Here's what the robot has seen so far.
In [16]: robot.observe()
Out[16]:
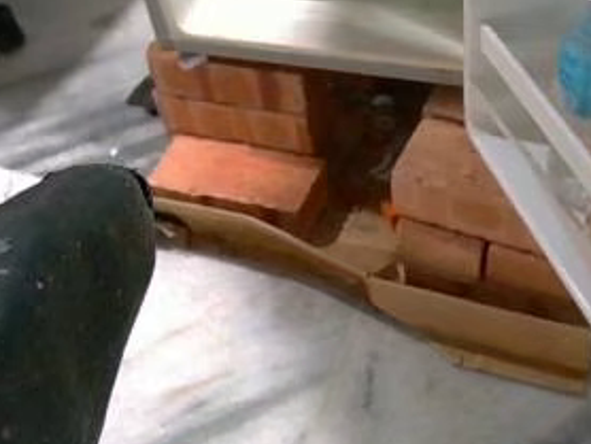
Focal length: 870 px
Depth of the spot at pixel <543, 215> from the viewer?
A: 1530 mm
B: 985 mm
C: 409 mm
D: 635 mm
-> D
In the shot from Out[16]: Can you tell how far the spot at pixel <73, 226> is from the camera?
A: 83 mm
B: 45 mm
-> A
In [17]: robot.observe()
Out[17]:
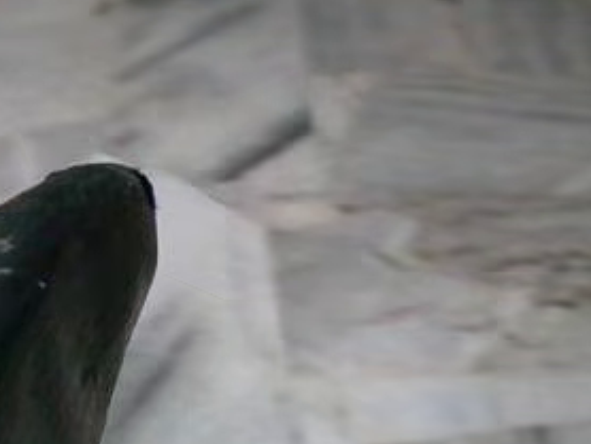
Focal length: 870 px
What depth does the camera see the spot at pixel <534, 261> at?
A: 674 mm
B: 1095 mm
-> B
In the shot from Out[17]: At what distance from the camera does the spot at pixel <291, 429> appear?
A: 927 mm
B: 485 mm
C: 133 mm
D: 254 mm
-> A
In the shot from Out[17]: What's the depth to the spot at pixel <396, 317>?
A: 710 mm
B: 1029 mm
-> B
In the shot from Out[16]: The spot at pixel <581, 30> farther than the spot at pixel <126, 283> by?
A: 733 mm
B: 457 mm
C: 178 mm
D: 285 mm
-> B
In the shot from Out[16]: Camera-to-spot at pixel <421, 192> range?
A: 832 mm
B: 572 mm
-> A
